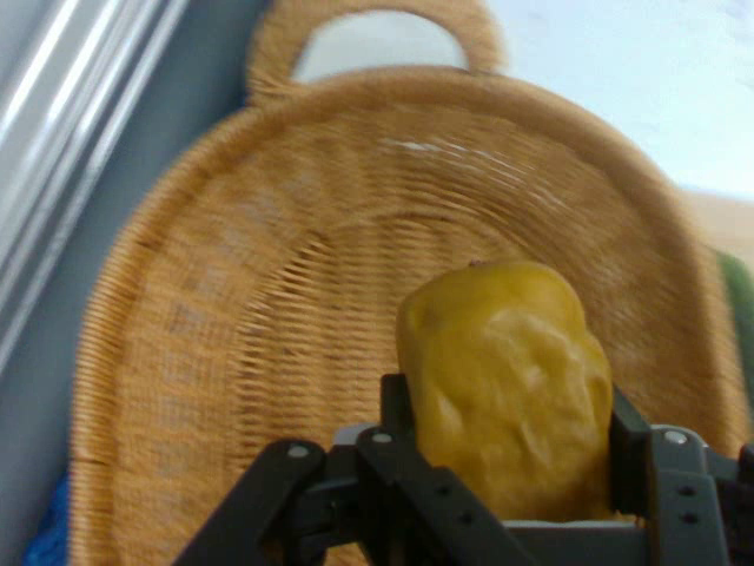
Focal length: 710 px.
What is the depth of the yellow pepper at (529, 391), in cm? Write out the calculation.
True span ≈ 4.4 cm
Edges: (410, 399), (611, 386)
Span in pixels = √((611 - 410)² + (399 - 386)²) = 201 px
Distance from the camera = focal length × true span / span in pixels = 710 × 4.4 / 201 = 15.5 cm
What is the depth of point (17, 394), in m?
0.56
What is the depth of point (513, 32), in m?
0.40
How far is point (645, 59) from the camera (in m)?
0.39
